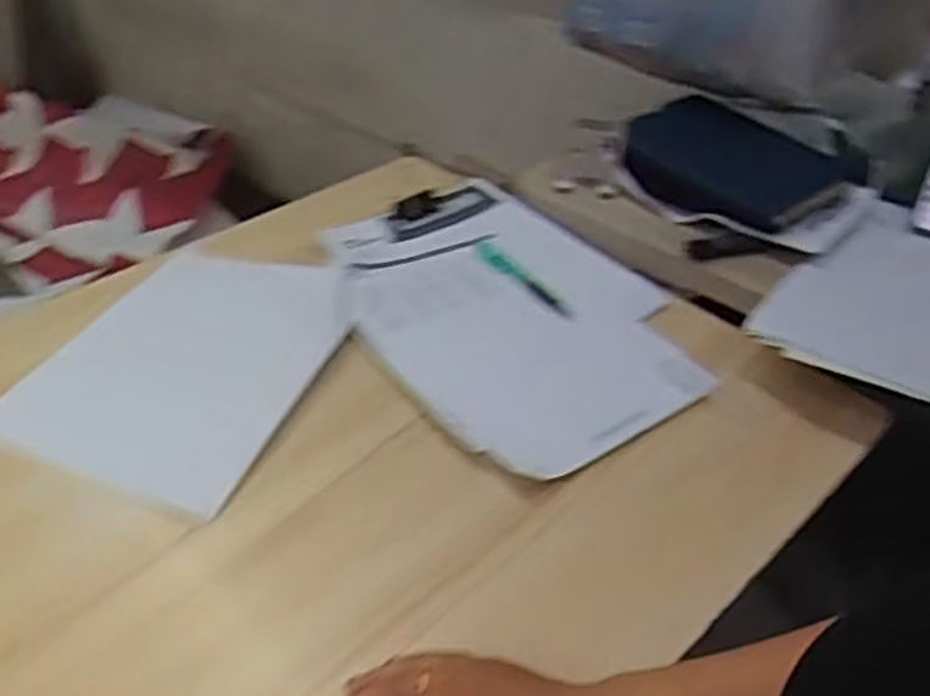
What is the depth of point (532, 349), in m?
0.816
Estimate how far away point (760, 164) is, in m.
0.902
